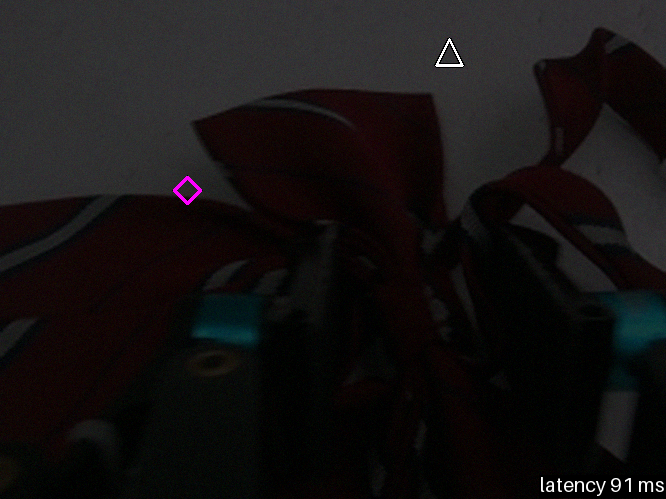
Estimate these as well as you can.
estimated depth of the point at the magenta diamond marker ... 13.5 centimeters
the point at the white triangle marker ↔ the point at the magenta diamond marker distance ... 8.0 centimeters
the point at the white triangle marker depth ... 15.3 centimeters
